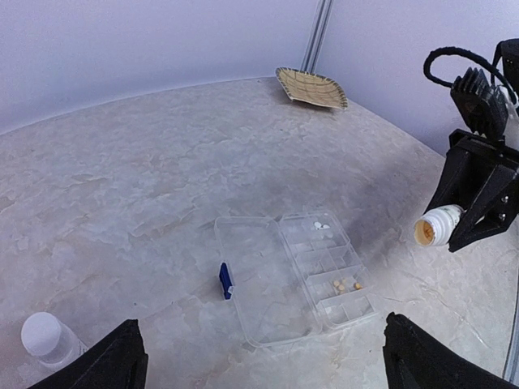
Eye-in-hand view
distance from fingertips to the bottle seen at (435, 227):
15 cm.
the white cap seen at (42, 327) position wrt fingertips:
Left: 13 cm / down: 3 cm / forward: 1 cm.
